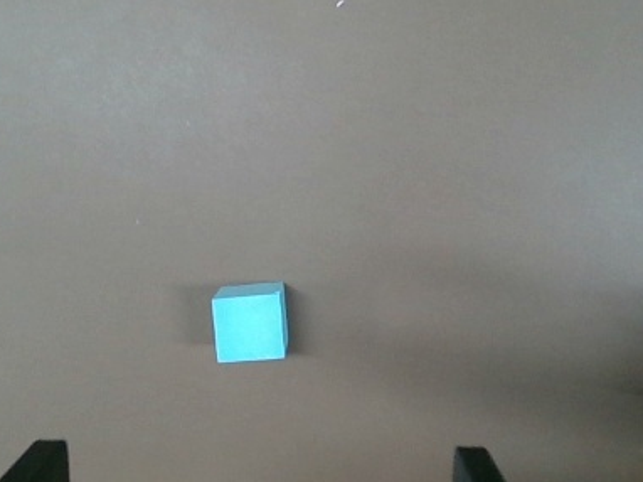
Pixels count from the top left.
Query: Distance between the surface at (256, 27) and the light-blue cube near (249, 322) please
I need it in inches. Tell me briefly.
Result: 10.8 inches or so.
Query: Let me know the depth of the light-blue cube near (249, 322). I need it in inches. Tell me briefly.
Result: Depth: 23.0 inches.
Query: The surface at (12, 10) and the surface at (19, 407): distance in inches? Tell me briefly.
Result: About 15.4 inches, straight-line.
